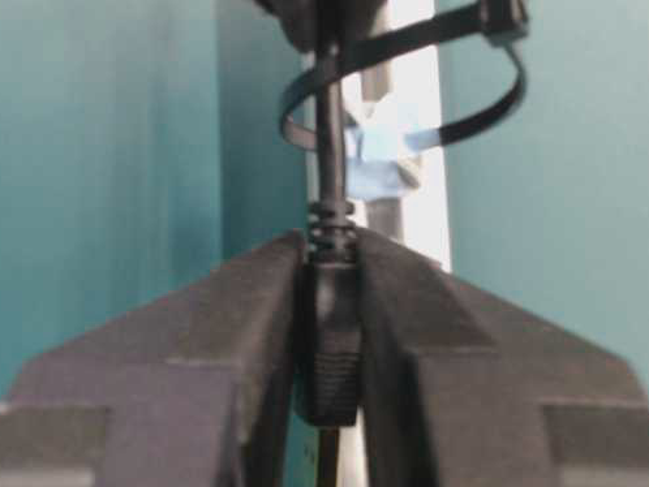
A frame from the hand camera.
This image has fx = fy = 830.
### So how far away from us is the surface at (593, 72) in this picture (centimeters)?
It's about 22.4 cm away.

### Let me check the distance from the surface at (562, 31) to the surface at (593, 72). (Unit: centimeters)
roughly 1.4 cm

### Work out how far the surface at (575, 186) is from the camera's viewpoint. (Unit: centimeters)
Roughly 21.9 cm.

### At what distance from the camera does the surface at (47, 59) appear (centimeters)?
Somewhere near 21.2 cm.

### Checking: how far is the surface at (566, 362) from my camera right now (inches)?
I'd say 3.1 in.

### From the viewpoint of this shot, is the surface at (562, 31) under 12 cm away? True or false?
False

